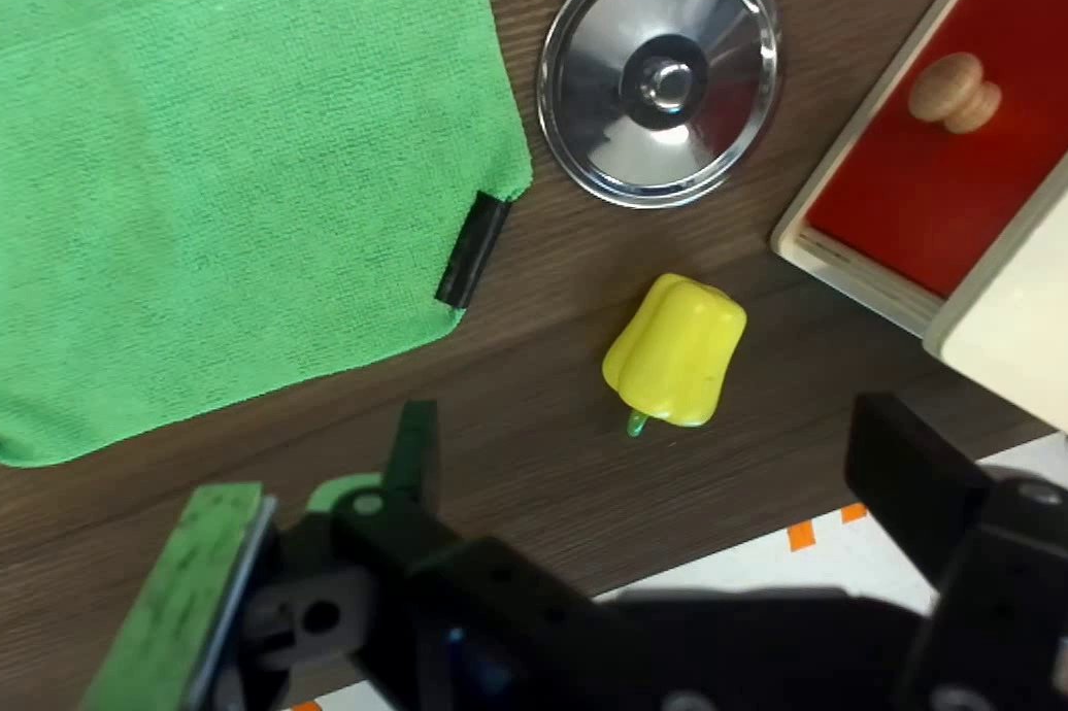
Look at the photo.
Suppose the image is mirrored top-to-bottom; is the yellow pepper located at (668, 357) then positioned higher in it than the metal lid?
yes

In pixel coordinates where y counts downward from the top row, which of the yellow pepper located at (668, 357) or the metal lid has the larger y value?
the yellow pepper

